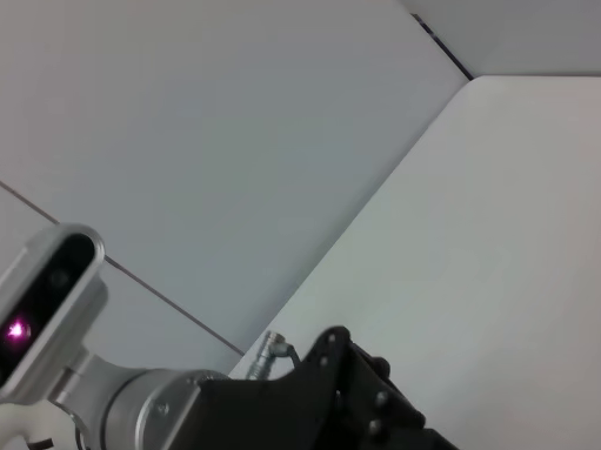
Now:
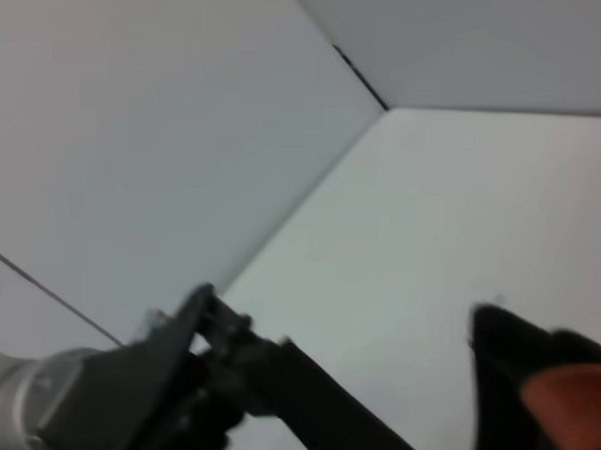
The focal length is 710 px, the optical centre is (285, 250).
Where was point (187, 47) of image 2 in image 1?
[262, 28]
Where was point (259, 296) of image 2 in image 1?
[344, 279]
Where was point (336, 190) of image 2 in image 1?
[421, 166]
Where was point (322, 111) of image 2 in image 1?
[403, 83]
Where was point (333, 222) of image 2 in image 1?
[419, 200]
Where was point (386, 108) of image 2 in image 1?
[470, 76]
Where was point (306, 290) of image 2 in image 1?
[393, 272]
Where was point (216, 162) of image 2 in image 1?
[296, 144]
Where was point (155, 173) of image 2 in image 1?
[235, 158]
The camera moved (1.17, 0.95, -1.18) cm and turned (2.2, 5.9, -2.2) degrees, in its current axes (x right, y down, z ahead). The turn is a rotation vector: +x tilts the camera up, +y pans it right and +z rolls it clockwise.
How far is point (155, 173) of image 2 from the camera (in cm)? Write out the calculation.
In image 1: (235, 158)
Lens distortion: small
Corrected for the turn = (235, 158) rotated by (-2.2, -5.9, 2.2) degrees = (164, 181)
Shift in x = 164 - 155 = 9 px, too small to triangulate
Estimated depth ≈ 76.5 cm
